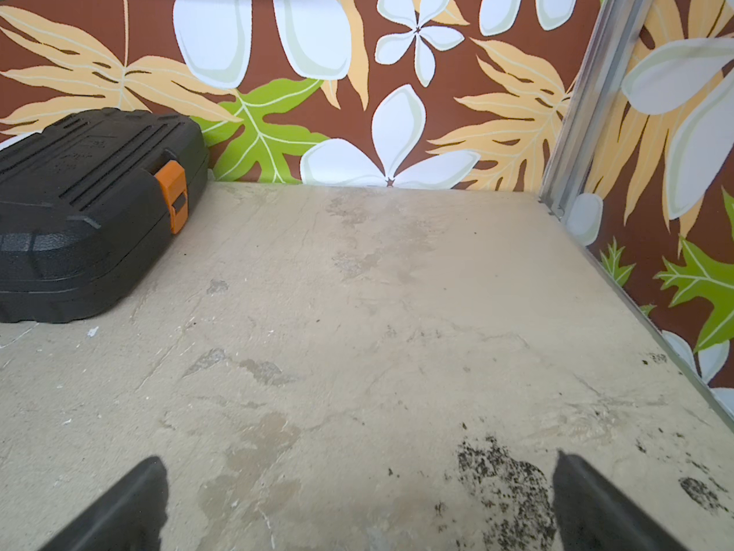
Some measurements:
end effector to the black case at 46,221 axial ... 16.5 cm.
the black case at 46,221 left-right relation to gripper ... Left.
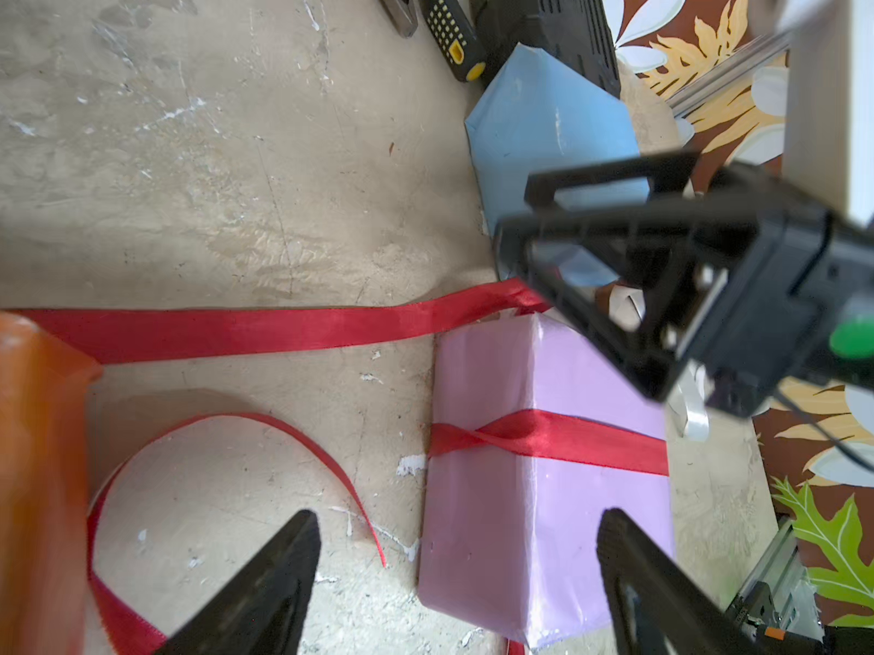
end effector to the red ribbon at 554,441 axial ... 6.3 cm.
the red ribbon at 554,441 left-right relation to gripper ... Right.
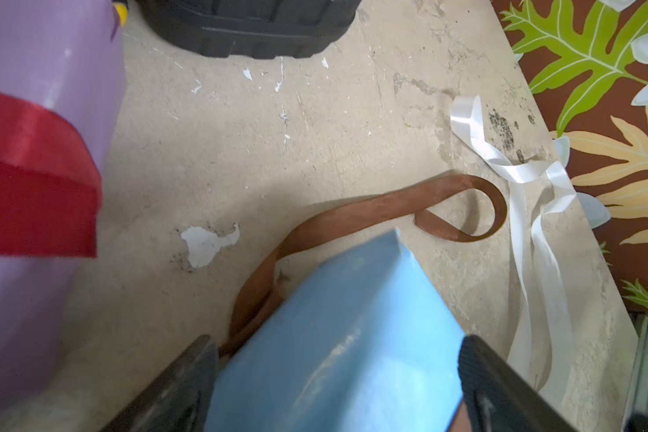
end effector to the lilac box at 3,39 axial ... 2.2 cm.
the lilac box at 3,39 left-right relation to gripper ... Left.
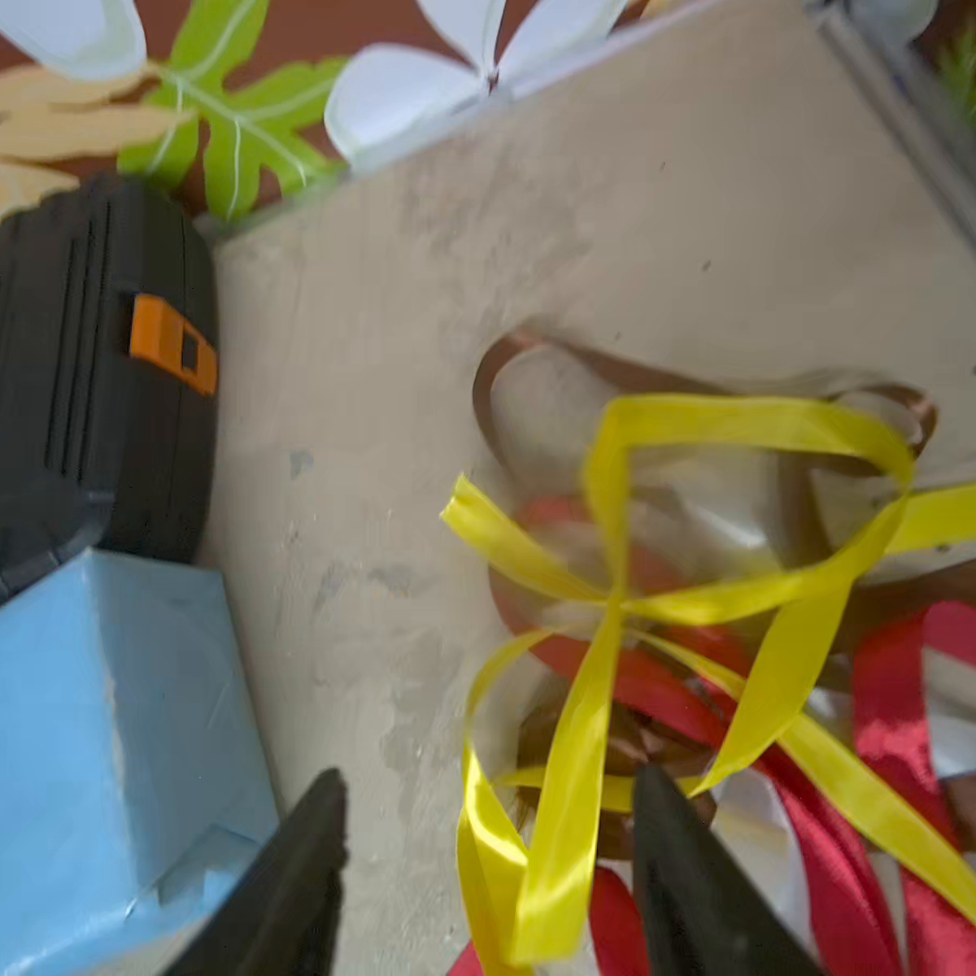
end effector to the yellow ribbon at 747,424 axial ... 16.0 cm.
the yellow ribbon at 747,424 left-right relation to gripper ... Right.
